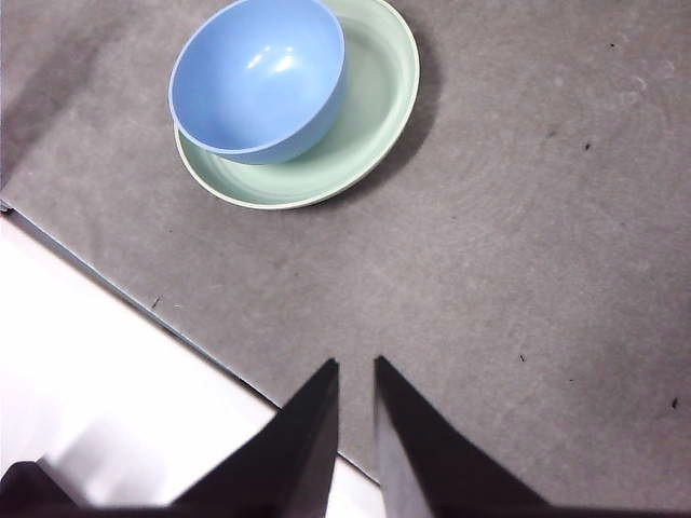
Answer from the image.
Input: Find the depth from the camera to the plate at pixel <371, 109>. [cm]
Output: Roughly 37 centimetres from the viewpoint.
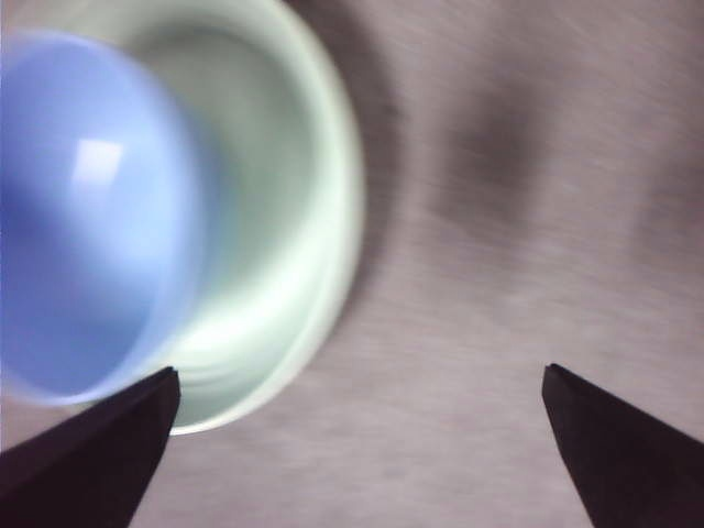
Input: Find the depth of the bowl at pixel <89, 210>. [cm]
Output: Roughly 24 centimetres from the viewpoint.
